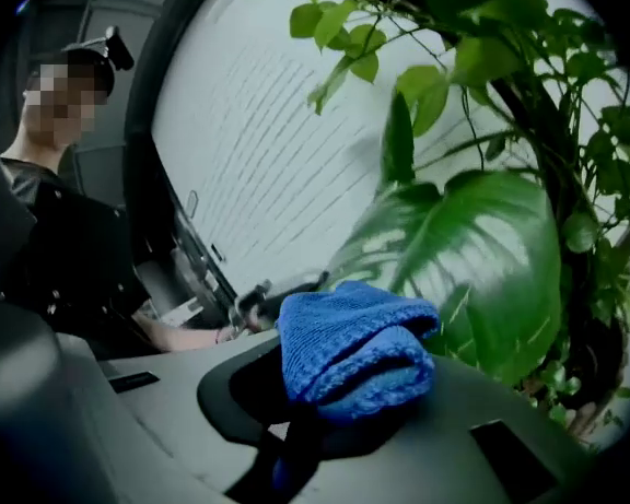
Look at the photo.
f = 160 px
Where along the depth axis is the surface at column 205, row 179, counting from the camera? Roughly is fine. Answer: Roughly 1.00 metres from the viewpoint.
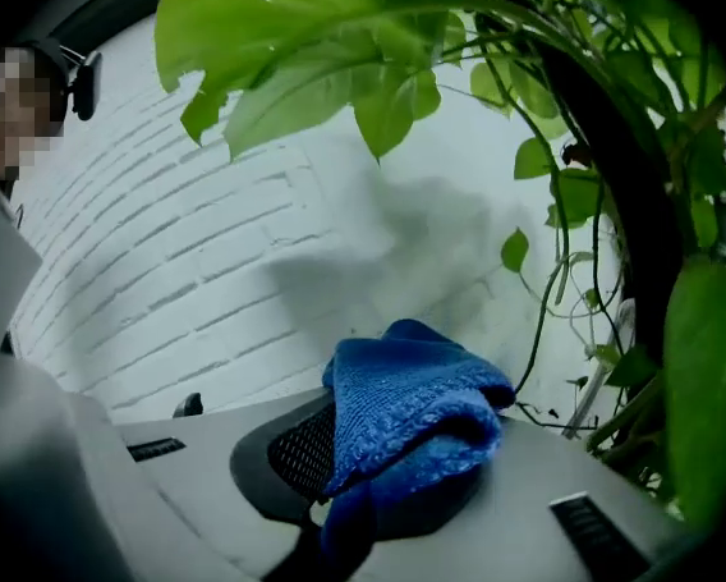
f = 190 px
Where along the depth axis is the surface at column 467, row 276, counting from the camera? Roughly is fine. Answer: Roughly 0.40 metres from the viewpoint.
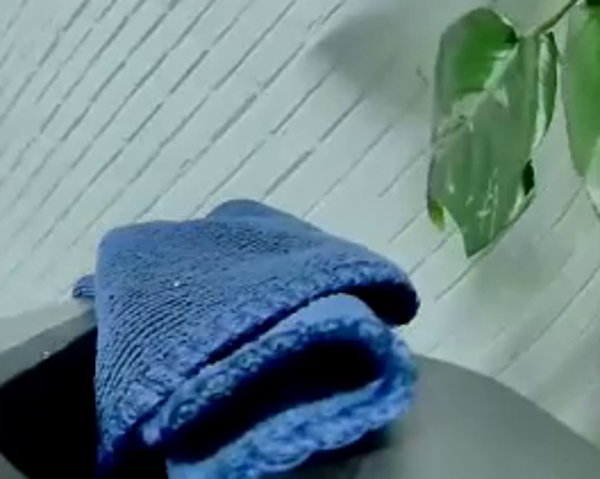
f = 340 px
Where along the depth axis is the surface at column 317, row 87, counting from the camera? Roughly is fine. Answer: Roughly 0.59 metres from the viewpoint.
